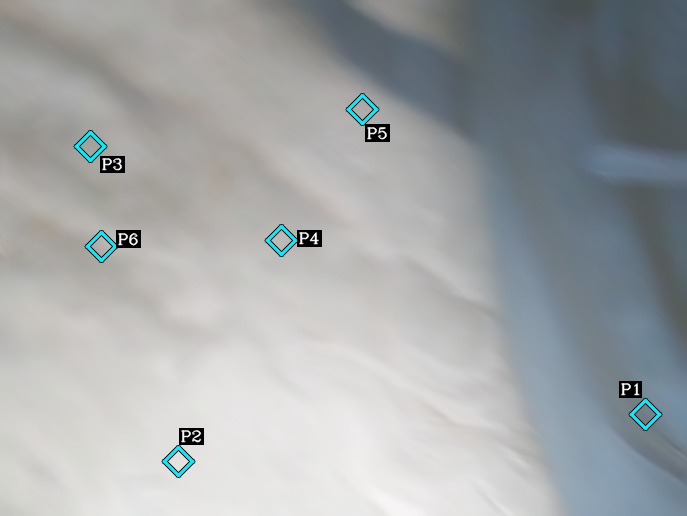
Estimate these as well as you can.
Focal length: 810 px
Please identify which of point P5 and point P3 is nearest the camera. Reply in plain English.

Should be point P3.

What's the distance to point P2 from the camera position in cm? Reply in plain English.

21.6 centimetres, roughly.

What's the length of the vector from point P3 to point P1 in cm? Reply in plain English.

Estimated: 17.5 centimetres.

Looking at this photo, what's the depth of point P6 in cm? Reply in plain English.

It's about 21.1 centimetres away.

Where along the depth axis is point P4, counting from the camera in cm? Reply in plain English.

23.8 centimetres or so.

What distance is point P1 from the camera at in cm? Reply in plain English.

23.6 centimetres from the camera.

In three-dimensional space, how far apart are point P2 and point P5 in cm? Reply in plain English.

Just about 12.1 centimetres.

